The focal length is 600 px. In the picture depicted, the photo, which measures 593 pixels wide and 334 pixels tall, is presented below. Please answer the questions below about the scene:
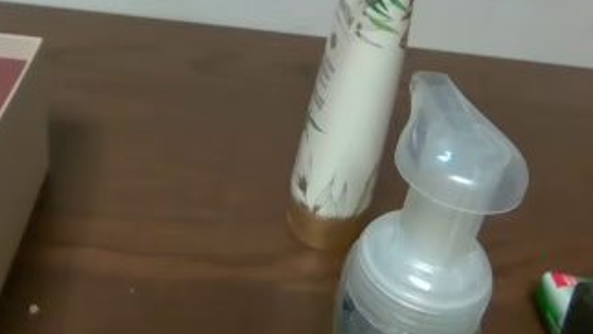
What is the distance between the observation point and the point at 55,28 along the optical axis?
0.540 m

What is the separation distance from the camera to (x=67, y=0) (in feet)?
1.882

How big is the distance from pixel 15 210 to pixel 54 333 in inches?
2.61

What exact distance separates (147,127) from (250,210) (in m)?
0.112

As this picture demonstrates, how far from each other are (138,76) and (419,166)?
0.379m

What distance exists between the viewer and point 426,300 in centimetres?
17.1

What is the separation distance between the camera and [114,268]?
32.1 cm

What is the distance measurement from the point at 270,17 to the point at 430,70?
0.171 meters

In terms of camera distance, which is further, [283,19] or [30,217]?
[283,19]

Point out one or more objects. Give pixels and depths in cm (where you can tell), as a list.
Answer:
- clear pump bottle (413, 287)
- white leaf-printed tube (360, 57): 28.7 cm

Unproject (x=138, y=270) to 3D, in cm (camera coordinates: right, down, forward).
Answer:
(-8.6, 5.5, 32.4)

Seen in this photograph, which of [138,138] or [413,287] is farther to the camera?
[138,138]

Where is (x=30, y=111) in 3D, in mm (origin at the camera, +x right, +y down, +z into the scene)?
(-143, -30, 311)

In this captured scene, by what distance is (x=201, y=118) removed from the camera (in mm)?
454

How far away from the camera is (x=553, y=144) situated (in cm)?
51.4

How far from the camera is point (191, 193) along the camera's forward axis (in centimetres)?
38.2

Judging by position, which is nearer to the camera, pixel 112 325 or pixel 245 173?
pixel 112 325

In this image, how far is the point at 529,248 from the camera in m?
0.396
